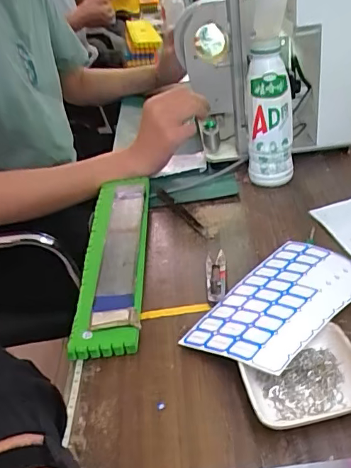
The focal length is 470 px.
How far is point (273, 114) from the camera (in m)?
0.629
